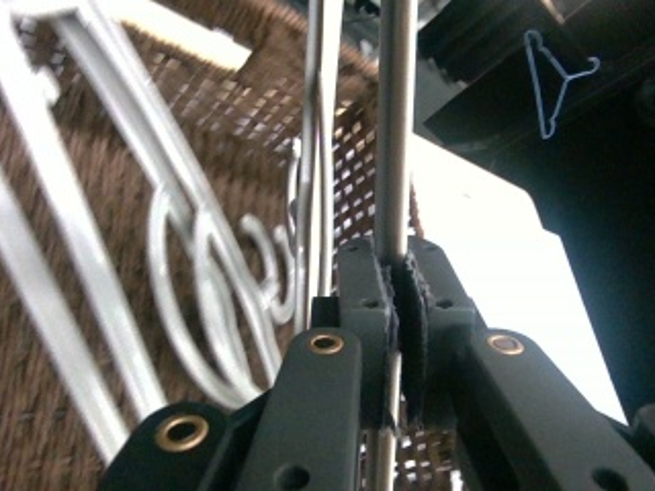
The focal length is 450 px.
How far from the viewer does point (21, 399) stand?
0.208 metres

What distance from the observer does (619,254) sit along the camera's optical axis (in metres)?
1.395

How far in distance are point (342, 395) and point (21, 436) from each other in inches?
8.22

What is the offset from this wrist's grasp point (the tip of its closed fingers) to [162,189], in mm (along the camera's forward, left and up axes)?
(102, 93, 34)

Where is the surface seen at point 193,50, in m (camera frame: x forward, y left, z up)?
(0.259, 0.077, 0.113)

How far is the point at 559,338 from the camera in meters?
0.612

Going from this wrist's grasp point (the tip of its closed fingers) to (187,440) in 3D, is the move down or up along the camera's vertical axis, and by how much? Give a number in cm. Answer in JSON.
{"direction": "down", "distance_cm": 1.7}

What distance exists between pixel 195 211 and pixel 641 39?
5.454 feet

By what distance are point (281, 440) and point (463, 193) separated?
24.67 inches

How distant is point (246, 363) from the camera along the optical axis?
9.40 inches

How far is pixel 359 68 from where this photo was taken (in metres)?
0.289

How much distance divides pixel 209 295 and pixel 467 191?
0.510 m

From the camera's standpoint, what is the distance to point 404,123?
3.67 inches

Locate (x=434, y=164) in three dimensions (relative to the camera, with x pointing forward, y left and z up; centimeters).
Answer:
(61.3, -15.0, 11.3)

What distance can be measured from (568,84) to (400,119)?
5.572 feet

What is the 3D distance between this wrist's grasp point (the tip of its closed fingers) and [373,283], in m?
0.025

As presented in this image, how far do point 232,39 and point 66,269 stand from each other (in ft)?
0.509

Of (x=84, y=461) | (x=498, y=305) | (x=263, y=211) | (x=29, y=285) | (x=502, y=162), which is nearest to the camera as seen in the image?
(x=29, y=285)

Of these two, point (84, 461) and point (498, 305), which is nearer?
point (84, 461)

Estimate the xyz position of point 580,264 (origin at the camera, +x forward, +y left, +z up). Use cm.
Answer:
(148.3, -86.8, -6.7)

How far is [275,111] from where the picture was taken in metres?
0.315

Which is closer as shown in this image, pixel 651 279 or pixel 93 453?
pixel 93 453

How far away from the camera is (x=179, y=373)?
10.07 inches

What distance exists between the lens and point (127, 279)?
25.8cm

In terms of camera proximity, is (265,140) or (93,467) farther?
(265,140)

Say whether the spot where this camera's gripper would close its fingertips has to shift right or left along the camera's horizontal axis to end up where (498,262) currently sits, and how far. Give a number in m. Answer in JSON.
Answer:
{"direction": "right", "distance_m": 0.210}

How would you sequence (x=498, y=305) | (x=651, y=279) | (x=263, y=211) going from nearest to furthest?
(x=263, y=211) → (x=498, y=305) → (x=651, y=279)
